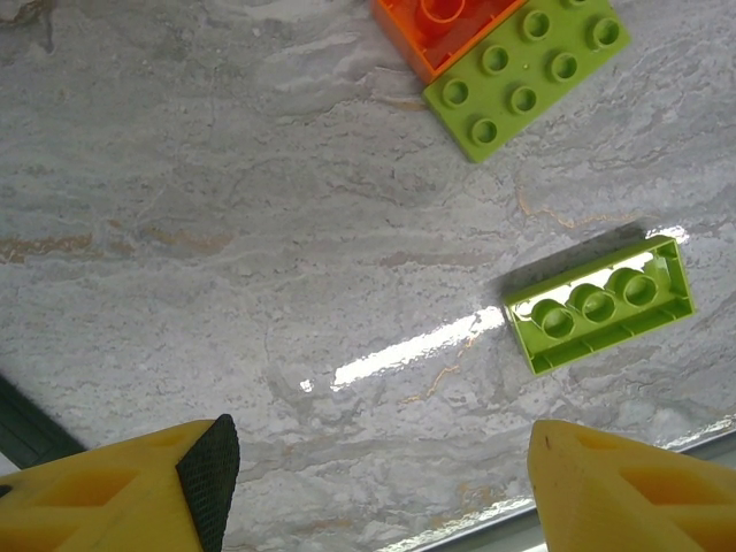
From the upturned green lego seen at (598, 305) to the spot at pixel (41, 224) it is 21.5 cm.
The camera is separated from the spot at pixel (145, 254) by 17.4 cm.
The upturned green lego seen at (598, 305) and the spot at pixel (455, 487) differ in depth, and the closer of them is the upturned green lego seen at (598, 305).
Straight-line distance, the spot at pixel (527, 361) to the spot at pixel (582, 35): 11.4 cm.
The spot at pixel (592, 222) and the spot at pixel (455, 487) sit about 12.7 cm from each other.
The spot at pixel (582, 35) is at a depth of 14.4 cm.
